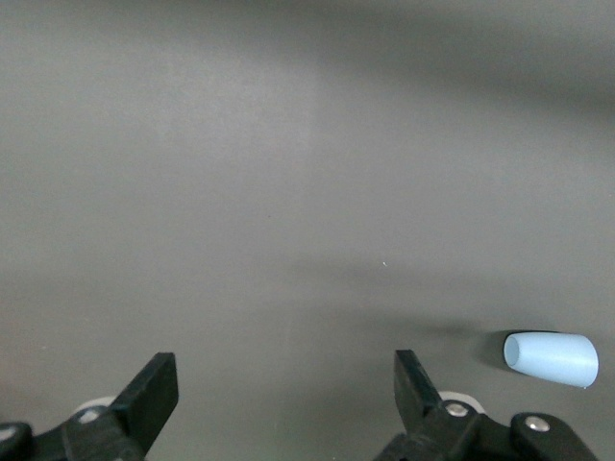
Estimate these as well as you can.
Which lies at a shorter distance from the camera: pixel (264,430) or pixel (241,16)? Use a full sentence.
Of pixel (264,430) and pixel (241,16), the lower depth value goes to pixel (241,16).

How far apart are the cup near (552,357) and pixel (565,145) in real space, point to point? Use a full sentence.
In the real scene, the cup near (552,357) and pixel (565,145) are separated by 31.7 centimetres, point to point.

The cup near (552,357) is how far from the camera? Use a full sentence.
The distance between the camera and the cup near (552,357) comes out to 54.4 centimetres.

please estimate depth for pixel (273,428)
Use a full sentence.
In camera coordinates, pixel (273,428) has a depth of 61.8 centimetres.

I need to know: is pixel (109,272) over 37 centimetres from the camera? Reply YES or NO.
YES

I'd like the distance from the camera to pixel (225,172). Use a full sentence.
In this image, the depth of pixel (225,172) is roughly 54.3 centimetres.

